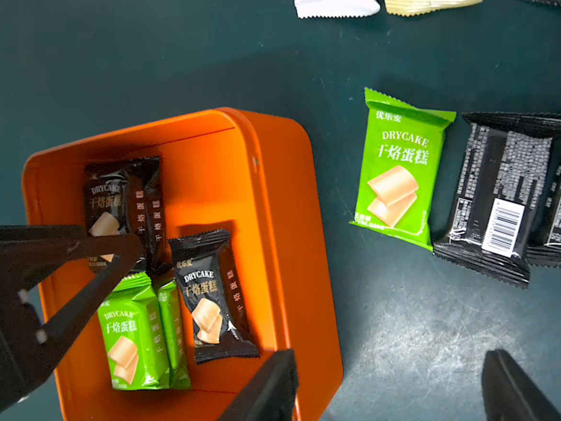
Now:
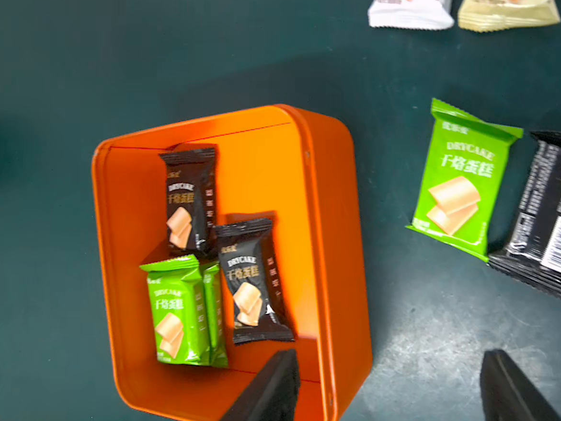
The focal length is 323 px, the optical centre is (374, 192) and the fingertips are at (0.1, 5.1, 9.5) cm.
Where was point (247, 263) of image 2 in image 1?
[205, 278]
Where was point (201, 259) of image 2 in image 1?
[152, 276]
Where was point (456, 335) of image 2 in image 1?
[409, 329]
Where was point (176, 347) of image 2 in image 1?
[131, 373]
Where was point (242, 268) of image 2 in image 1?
[199, 283]
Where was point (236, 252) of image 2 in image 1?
[192, 267]
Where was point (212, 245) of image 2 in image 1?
[162, 260]
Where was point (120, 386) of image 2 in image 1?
out of view
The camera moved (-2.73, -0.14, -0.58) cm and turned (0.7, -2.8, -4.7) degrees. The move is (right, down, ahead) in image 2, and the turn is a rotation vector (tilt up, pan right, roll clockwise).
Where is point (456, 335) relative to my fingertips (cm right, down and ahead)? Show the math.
In image 1: (409, 329)
Lens distortion: small
Corrected for the turn = (409, 329) rotated by (-0.7, 2.8, 4.7) degrees = (414, 338)
Parallax in x = 414 − 456 = -42 px
Pixels from centre = 414 − 374 = 40 px
Depth = (focal length × move right − pixels from centre × move ahead) ÷ parallax = (323 × (-2.73) − 40 × (-0.58)) ÷ (-42) = (-881.79 − (-23.2)) ÷ (-42) = -858.59 ÷ (-42) = 20.4 cm
Right of the camera ≈ 5.2 cm
Down from the camera ≈ 8.5 cm
Offset = (right, down, depth) − fingertips = (5.2, 8.5, 20.4) − (0.1, 5.1, 9.5) = (5.1, 3.4, 10.9) cm
Would the fingertips close on that exact spot? no
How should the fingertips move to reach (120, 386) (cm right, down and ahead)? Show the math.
In image 1: out of view, so can't triangulate
Estimated depth ≈ 23.9 cm
Right of the camera ≈ -18.9 cm
Down from the camera ≈ 13.4 cm
Offset = (right, down, depth) − fingertips = (-18.9, 13.4, 23.9) − (0.1, 5.1, 9.5) = (-19.0, 8.3, 14.4) cm
Would the fingertips close on that exact spot? no
